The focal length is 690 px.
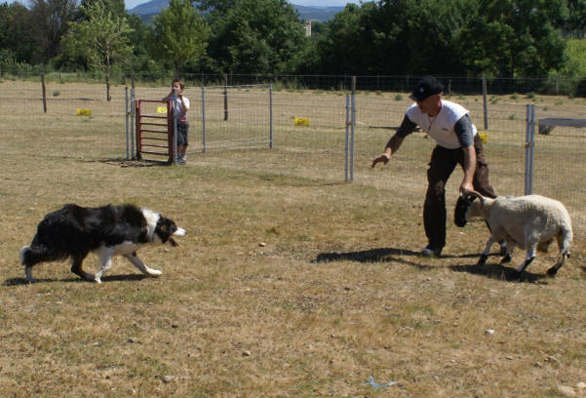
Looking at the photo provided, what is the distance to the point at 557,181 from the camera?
12.6 m

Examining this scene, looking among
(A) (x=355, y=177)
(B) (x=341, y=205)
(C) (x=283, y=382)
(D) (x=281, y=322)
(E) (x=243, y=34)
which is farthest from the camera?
(E) (x=243, y=34)

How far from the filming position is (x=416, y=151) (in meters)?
17.1

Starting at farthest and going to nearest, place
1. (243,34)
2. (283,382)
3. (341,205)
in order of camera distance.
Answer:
1. (243,34)
2. (341,205)
3. (283,382)

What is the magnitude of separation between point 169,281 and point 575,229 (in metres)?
5.30

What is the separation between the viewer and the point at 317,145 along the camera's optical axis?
18016mm

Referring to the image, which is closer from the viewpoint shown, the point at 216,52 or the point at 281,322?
the point at 281,322

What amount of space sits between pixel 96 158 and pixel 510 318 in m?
11.6

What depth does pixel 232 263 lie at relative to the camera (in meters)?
7.26

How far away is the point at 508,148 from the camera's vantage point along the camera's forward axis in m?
17.5

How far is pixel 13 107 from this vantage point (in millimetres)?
28750

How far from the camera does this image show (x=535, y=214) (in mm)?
6477

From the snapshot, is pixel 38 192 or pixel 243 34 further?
pixel 243 34

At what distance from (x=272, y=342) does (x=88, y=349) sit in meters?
1.34

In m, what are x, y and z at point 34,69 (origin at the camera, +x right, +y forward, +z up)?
(-19.61, 52.00, 9.81)

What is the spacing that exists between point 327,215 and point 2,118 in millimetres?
18296

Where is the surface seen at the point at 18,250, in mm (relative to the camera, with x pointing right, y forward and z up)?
(-3040, 7574, -566)

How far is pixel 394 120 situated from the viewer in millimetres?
26016

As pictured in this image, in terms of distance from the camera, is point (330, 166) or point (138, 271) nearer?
point (138, 271)

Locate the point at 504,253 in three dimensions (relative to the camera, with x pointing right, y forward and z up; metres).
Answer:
(2.25, 7.30, -0.58)

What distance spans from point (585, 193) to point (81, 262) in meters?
8.63

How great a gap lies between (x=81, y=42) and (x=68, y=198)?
3185cm

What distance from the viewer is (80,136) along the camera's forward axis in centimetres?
1980
